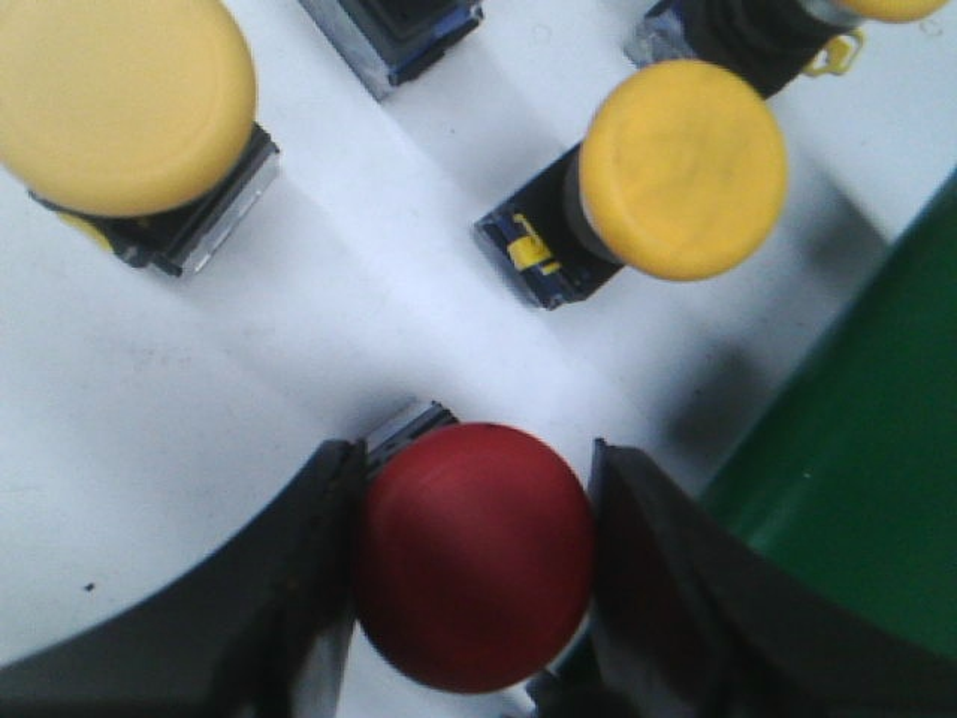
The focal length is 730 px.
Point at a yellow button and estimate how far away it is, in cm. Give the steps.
Pixel: (682, 172)
Edge pixels: (683, 60), (683, 278)
Size in the image = 278 − 60 = 218 px
True size ≈ 3.8 cm
Depth = focal length × true size / size in the image = 730 × 3.8 / 218 = 12.7 cm
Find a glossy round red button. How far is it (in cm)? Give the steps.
Pixel: (476, 542)
Edge pixels: (356, 549), (592, 567)
Size in the image = √((592 − 356)² + (567 − 549)²) = 237 px
True size ≈ 3.6 cm
Depth = focal length × true size / size in the image = 730 × 3.6 / 237 = 11.1 cm
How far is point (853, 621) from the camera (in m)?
0.075
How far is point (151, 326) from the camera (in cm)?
17.4
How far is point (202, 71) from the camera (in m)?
0.107
